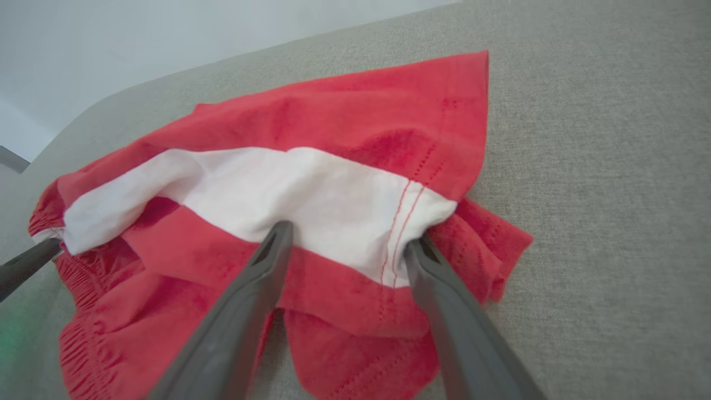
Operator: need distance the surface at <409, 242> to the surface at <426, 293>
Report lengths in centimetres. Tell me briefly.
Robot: Close to 2.2 centimeters.
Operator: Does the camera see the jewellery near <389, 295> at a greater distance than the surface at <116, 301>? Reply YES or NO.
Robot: This photo doesn't show any jewellery.
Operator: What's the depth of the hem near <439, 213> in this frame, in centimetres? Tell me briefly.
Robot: Around 9.8 centimeters.
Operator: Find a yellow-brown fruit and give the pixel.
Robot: I can't find the yellow-brown fruit in this picture.
